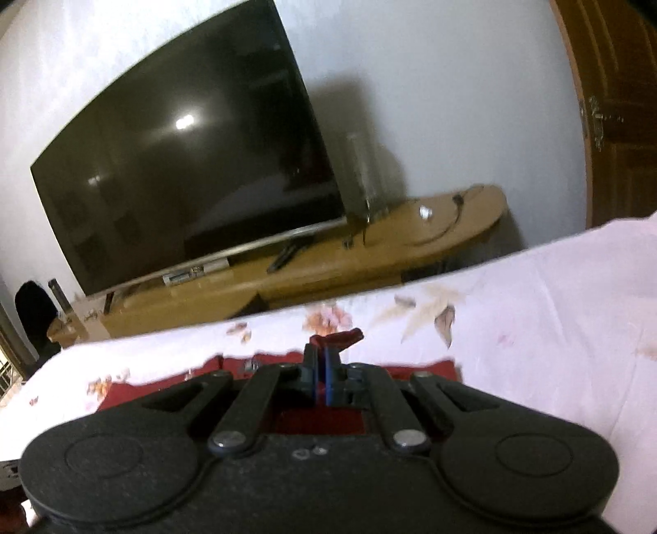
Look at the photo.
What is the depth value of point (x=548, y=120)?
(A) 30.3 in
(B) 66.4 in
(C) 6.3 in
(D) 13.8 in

(A) 30.3 in

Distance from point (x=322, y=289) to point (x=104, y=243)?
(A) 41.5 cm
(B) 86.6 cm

(B) 86.6 cm

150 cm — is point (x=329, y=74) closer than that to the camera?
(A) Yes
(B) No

(A) Yes

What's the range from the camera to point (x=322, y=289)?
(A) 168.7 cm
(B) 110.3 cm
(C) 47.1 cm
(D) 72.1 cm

(D) 72.1 cm

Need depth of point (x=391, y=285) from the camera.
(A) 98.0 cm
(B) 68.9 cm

(B) 68.9 cm

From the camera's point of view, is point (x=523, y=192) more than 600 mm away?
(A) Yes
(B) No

(A) Yes

